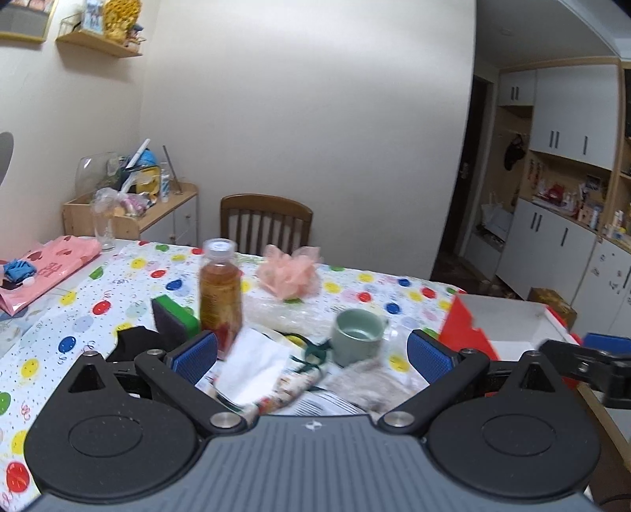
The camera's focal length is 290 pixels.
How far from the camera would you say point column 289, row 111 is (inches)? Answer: 47.6 in
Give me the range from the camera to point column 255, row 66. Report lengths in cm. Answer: 111.0 cm
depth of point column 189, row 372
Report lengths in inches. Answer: 4.2 in
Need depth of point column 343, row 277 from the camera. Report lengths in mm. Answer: 752 mm
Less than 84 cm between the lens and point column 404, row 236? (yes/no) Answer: No
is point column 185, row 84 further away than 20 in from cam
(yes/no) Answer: Yes
